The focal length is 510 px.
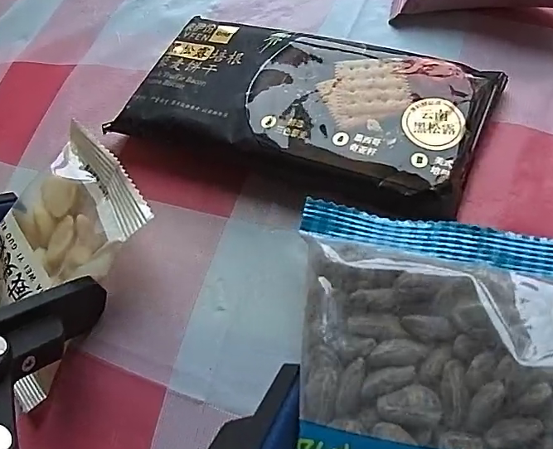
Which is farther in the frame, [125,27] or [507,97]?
[125,27]

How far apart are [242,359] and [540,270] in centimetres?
8.3

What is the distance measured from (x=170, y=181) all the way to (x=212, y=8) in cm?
9.1

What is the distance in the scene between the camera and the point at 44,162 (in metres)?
0.198

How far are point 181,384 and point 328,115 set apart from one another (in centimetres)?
9.0

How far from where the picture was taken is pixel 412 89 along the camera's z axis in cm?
15.0

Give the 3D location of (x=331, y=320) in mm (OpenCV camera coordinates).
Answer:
(12, 22, 116)

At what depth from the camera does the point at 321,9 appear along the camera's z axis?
7.83 inches

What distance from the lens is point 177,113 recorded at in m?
0.168

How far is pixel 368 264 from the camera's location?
0.387ft

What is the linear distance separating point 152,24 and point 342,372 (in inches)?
7.20

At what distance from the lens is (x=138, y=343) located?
15.2 centimetres

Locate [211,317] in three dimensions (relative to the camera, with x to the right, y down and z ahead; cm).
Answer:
(-2.0, 2.7, 14.9)

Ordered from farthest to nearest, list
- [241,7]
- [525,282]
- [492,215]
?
[241,7]
[492,215]
[525,282]

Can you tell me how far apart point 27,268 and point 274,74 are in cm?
10.4

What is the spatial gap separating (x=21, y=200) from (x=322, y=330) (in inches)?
4.68

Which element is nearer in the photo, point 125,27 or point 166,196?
point 166,196

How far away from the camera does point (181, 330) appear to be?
15.0 cm

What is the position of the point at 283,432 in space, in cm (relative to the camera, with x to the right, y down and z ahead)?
(0.0, 4.2, 9.8)

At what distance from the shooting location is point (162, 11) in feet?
0.736

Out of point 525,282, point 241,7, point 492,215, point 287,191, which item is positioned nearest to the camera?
point 525,282

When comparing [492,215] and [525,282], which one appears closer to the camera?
[525,282]

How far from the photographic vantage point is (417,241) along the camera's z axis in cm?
12.1
